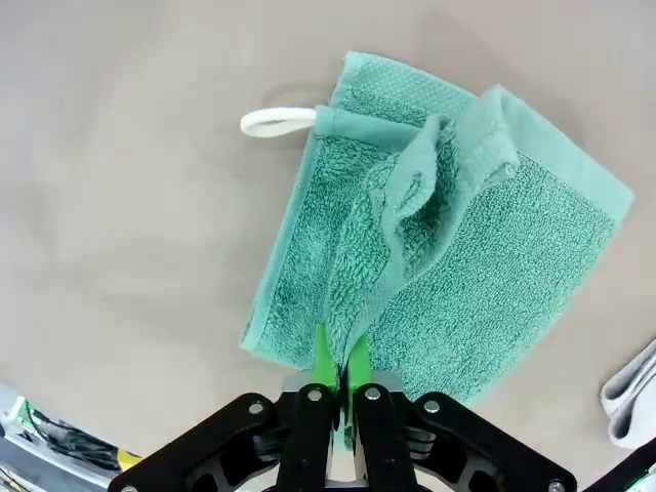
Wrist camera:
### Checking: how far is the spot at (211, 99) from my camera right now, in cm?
around 16.2 centimetres

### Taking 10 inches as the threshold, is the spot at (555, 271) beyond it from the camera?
no

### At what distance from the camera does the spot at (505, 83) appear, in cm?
around 15.6 centimetres

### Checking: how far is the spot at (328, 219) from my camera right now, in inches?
around 7.0 inches

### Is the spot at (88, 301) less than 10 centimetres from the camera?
no

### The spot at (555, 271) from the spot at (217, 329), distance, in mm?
around 206 millimetres

